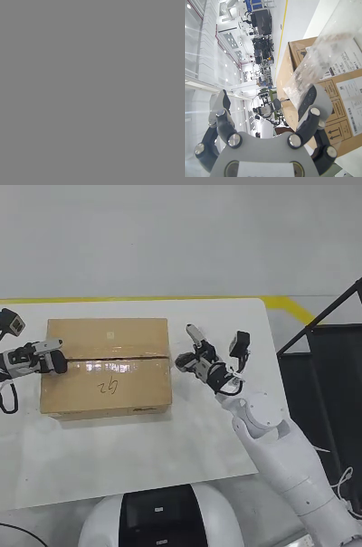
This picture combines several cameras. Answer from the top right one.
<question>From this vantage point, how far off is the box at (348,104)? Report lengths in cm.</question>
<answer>14.8 centimeters</answer>
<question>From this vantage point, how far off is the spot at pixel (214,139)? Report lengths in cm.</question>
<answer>6.8 centimeters</answer>
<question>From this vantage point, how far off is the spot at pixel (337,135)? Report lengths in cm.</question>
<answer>13.8 centimeters</answer>
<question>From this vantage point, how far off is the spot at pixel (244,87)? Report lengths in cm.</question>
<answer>662.1 centimeters</answer>
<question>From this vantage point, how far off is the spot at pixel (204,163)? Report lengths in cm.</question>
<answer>4.9 centimeters</answer>
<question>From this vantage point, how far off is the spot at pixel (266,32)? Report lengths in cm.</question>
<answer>360.0 centimeters</answer>
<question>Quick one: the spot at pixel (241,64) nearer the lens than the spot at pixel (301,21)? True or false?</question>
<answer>false</answer>
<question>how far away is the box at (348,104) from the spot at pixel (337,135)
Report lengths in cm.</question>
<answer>6.1 centimeters</answer>
